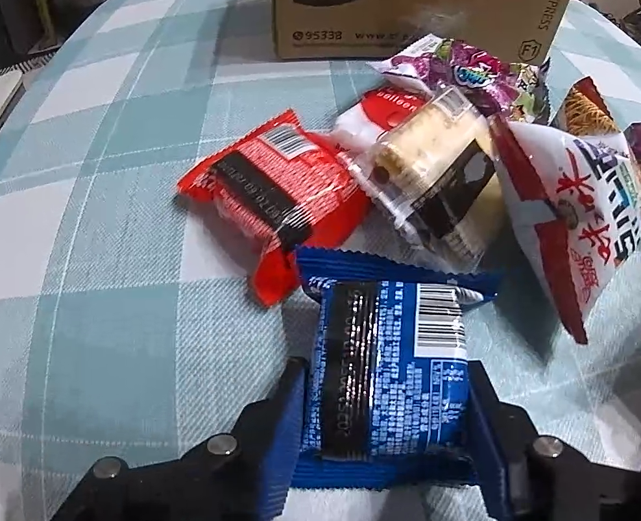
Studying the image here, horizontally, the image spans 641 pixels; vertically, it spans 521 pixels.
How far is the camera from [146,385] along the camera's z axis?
0.15 meters

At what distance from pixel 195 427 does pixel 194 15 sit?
1.344 ft

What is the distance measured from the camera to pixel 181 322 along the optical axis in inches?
6.70

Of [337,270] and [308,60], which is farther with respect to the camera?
[308,60]

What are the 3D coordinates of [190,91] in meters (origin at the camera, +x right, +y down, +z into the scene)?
(-0.101, -0.124, 0.272)

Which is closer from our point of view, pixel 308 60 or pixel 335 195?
pixel 335 195

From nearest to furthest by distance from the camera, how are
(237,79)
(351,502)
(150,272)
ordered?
(351,502) → (150,272) → (237,79)

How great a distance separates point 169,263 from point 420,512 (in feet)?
0.51

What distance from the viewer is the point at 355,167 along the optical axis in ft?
0.56

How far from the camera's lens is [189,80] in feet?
0.93

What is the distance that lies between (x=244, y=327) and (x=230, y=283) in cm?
2.3

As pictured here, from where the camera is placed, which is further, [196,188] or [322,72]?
[322,72]

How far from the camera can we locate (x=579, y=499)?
5.1cm

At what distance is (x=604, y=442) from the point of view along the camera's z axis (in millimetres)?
131

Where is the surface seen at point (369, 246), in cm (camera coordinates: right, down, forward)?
(2.3, -0.7, 18.7)

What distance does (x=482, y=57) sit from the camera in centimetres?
23.1

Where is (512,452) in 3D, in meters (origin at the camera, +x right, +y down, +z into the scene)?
(0.039, 0.040, 0.069)

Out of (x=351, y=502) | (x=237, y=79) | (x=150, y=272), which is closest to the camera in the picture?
(x=351, y=502)

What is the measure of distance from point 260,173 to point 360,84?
0.473 feet

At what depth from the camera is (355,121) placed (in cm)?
20.7

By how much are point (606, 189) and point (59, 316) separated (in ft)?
0.85

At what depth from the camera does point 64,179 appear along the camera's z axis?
225 millimetres

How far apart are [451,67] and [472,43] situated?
11.2cm
